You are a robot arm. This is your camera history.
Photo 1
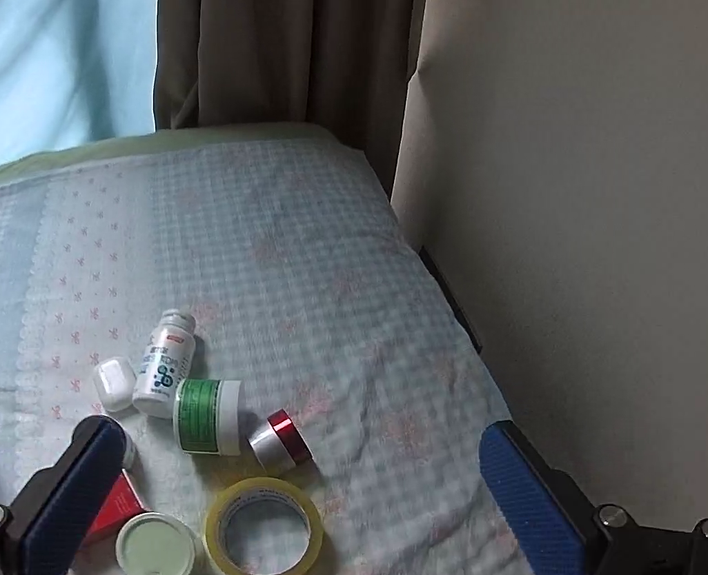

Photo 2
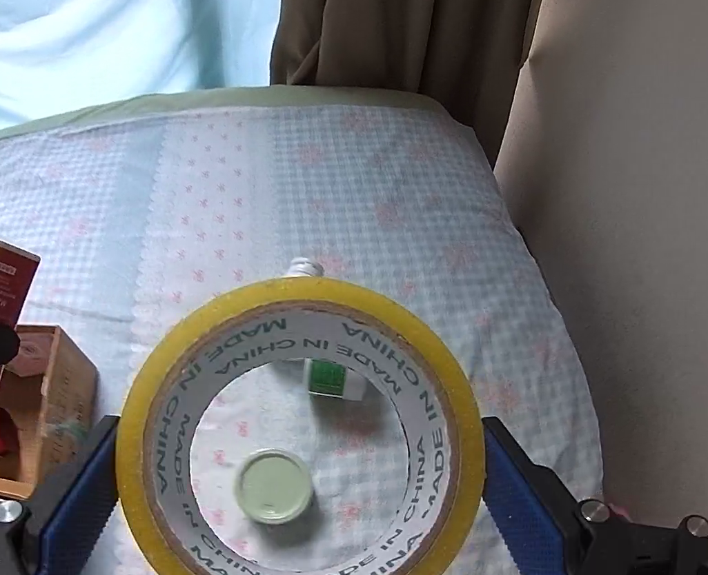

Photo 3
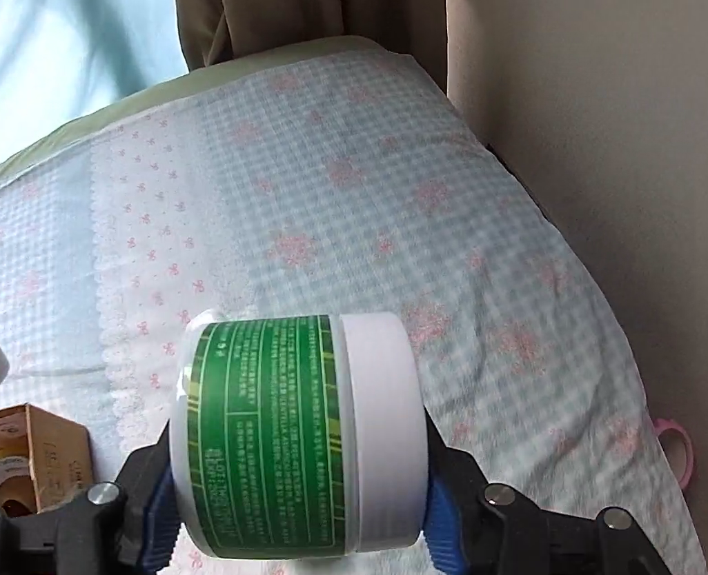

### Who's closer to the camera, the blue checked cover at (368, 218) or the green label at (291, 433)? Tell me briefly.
That's the green label.

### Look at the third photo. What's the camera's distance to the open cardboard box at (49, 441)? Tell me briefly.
The depth is 0.279 metres.

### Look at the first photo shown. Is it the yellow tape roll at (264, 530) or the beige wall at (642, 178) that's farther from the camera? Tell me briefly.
The beige wall is deeper.

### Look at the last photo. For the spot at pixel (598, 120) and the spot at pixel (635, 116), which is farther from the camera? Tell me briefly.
The spot at pixel (598, 120) is more distant.

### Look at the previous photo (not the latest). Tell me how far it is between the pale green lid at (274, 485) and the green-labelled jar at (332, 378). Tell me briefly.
Around 0.108 metres.

